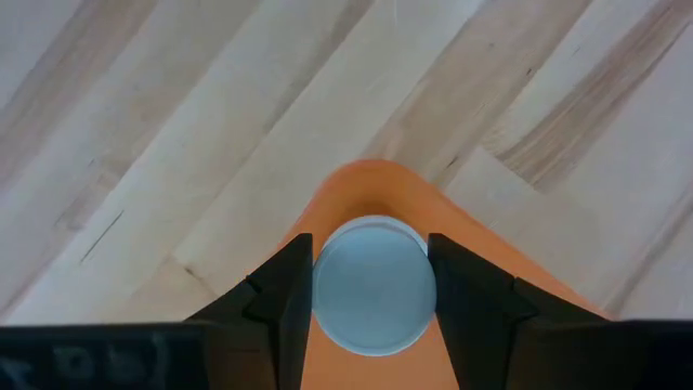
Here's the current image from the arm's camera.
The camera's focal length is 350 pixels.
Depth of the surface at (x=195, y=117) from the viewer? 18.2 centimeters
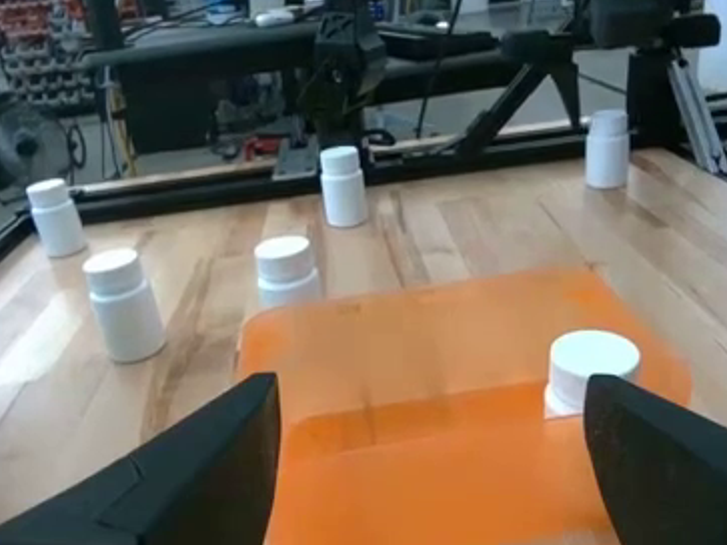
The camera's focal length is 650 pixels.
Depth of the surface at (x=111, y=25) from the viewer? 89.3 centimeters
